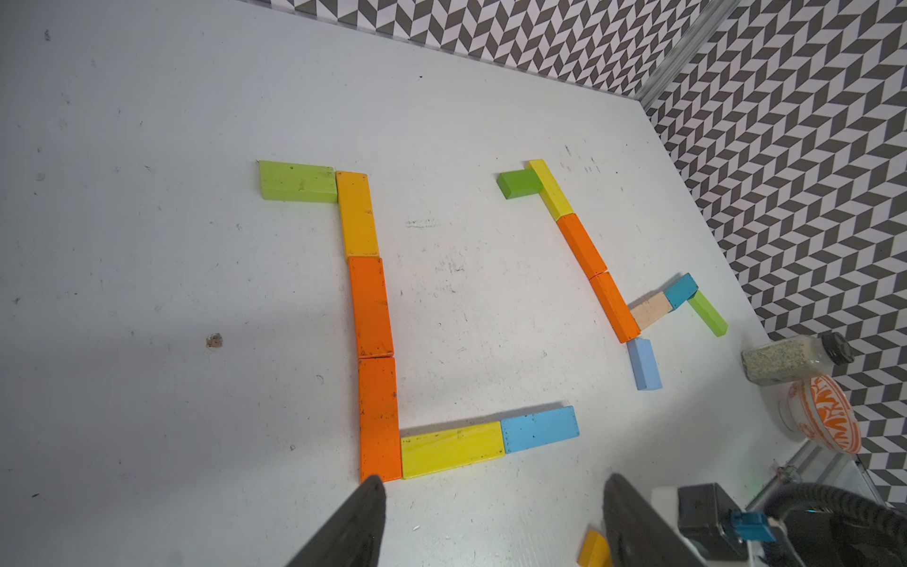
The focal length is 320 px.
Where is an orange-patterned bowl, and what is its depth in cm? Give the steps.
Location: (825, 411)
Edges: (809, 438), (844, 394)
Apparent size = sqrt((844 - 809)^2 + (438 - 394)^2) = 56 px
Physical size ≈ 7.9 cm
Depth = focal length * physical size / apparent size = 320 * 7.9 / 56 = 45.1 cm
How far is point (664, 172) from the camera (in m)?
0.670
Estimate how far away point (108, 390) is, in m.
0.201
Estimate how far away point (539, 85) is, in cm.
58.5
